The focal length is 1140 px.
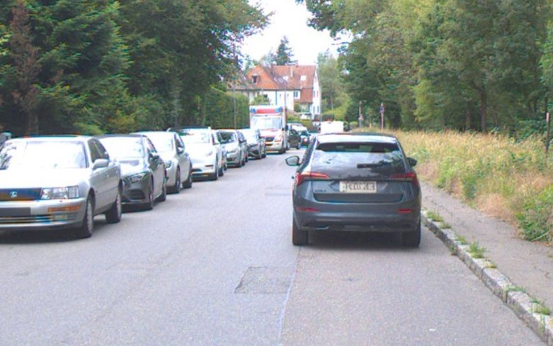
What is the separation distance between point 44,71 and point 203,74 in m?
24.1

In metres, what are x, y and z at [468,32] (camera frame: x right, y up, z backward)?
(7.12, 4.96, -41.96)

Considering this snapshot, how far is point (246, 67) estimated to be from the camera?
2260 inches

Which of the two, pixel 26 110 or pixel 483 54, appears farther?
pixel 483 54

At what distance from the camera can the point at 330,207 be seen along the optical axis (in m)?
14.1

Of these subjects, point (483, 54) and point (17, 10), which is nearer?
point (17, 10)

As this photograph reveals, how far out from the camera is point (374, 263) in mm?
13474

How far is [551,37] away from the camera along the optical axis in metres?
36.1

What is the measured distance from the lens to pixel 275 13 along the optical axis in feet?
174

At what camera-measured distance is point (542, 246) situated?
46.9ft

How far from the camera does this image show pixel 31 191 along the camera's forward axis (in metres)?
15.9

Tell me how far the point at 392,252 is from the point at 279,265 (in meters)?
1.90

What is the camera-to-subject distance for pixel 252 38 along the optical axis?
51532 mm

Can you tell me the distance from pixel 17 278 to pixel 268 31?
41492 millimetres

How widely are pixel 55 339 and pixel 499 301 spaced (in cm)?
420

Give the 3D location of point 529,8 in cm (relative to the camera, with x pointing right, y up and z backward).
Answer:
(914, 566, -4076)

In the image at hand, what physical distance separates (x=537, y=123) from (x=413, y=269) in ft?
92.7

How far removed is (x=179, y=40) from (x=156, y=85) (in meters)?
3.08

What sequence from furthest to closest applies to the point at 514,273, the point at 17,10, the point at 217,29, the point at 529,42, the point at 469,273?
the point at 217,29 → the point at 529,42 → the point at 17,10 → the point at 469,273 → the point at 514,273

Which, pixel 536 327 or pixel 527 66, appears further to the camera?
pixel 527 66

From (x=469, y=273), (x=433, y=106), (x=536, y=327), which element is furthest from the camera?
(x=433, y=106)

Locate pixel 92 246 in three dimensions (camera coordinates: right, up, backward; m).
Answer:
(-2.43, -0.92, -15.38)

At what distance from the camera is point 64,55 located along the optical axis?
30.3 m
